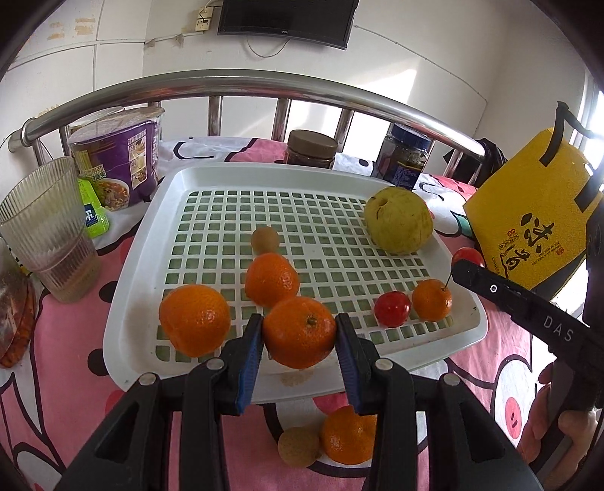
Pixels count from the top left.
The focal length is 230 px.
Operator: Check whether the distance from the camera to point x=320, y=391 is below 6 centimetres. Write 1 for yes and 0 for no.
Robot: 0
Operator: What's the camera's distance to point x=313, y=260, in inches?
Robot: That's 8.2 inches.
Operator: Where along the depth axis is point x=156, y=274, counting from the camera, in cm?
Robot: The camera is 16.2 centimetres from point x=156, y=274.
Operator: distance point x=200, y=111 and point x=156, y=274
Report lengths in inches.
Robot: Best guess: 56.9 inches.
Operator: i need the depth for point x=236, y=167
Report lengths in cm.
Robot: The depth is 25.5 centimetres.
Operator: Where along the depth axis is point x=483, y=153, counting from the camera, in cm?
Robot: Estimated at 51.6 centimetres.
